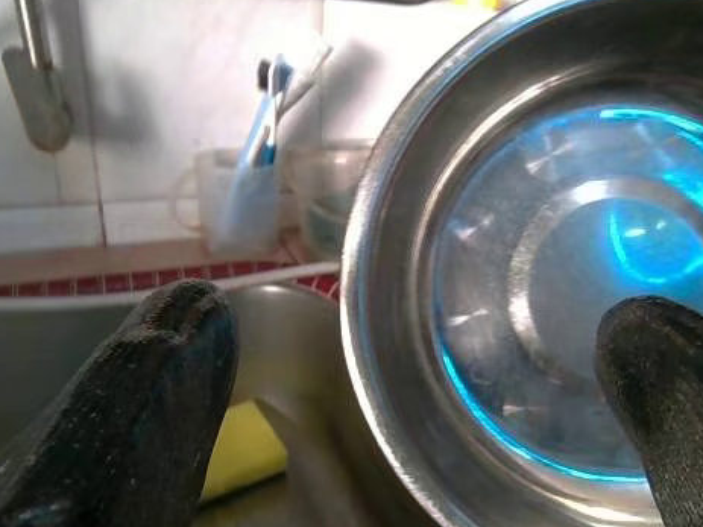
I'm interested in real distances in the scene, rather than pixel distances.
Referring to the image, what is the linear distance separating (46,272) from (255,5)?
0.856 feet

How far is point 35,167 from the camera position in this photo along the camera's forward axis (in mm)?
477

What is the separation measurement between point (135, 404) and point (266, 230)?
0.43m

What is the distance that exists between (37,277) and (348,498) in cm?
28.0

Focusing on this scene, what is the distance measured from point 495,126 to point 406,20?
41.8 cm

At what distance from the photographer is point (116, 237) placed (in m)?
0.52

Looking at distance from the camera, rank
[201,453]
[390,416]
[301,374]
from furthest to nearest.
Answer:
1. [301,374]
2. [390,416]
3. [201,453]

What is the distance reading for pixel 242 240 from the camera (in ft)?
1.61

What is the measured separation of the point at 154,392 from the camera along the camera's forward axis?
69mm

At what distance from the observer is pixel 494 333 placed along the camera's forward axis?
0.16 m

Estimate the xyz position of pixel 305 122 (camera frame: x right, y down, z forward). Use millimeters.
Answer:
(-40, -123, 537)

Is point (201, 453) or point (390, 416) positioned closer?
point (201, 453)

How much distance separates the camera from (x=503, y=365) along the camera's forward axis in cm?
15.4

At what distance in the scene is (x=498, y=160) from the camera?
0.512 ft

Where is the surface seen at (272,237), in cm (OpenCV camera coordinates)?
(-6.4, -2.1, 50.2)

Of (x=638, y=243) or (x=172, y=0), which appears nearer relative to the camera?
(x=638, y=243)

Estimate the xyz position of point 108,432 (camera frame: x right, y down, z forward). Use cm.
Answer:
(-2.4, 1.7, 6.2)

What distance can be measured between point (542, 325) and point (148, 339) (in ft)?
0.35

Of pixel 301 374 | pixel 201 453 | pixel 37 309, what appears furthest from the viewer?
pixel 301 374

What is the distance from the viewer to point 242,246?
1.621ft

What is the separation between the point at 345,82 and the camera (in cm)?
53.5

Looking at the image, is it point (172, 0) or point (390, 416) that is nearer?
point (390, 416)
